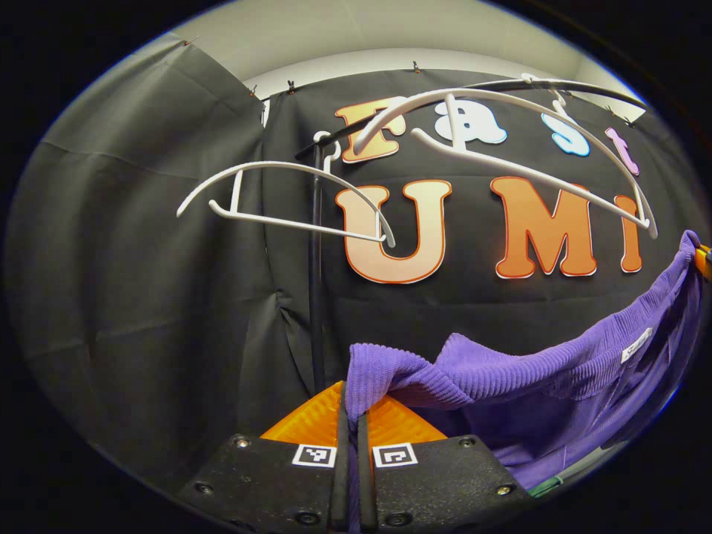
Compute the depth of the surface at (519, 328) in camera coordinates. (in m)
0.477 metres
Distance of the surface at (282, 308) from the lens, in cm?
73.4 centimetres
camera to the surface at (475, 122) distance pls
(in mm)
517 millimetres
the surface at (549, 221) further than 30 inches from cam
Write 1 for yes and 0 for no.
0
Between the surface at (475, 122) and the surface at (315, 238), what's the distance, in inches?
25.2 inches
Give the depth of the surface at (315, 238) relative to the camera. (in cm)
32.3 centimetres
